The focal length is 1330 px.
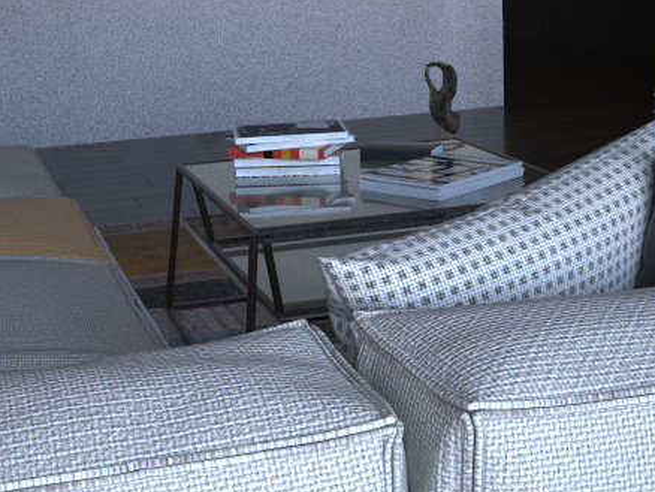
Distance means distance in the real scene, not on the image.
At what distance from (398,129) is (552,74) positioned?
6.49 feet

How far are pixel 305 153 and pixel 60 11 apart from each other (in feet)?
10.5

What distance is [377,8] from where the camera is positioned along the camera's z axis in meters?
6.34

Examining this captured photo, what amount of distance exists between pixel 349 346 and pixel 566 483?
0.36 metres

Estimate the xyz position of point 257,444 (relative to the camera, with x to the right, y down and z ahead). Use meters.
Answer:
(-0.05, 0.14, 0.97)

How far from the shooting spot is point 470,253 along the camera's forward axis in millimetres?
1321

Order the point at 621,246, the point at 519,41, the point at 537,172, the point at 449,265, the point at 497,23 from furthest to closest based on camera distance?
the point at 519,41 → the point at 497,23 → the point at 537,172 → the point at 621,246 → the point at 449,265

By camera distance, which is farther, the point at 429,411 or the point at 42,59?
the point at 42,59

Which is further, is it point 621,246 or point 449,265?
point 621,246

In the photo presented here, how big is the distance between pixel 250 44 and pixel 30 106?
1066 mm

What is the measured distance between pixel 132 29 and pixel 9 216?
3321 millimetres

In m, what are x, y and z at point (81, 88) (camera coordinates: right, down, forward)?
(-1.13, -0.72, 6.00)

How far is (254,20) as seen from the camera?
6173 mm

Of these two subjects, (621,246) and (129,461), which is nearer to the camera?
(129,461)

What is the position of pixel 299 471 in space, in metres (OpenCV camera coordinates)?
(-0.02, 0.16, 0.98)

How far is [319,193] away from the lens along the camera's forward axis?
2.89 m

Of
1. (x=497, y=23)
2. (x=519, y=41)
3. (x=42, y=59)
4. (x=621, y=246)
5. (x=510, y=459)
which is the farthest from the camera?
(x=519, y=41)

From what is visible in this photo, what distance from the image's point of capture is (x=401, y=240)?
132 centimetres

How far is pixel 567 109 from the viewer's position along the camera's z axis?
6446 millimetres

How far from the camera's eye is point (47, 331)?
203cm

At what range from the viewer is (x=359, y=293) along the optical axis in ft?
4.21

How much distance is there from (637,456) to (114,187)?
13.7ft

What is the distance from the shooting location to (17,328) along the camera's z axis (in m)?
2.02
